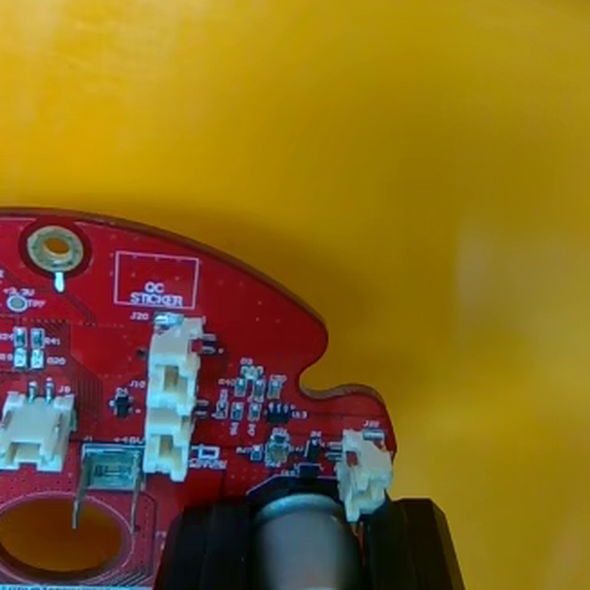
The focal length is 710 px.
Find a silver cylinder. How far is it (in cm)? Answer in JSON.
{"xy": [305, 574], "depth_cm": 8.9}
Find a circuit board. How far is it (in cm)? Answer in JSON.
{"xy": [138, 377], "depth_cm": 9.6}
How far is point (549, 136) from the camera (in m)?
0.105
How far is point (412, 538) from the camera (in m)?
0.093
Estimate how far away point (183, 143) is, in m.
0.101
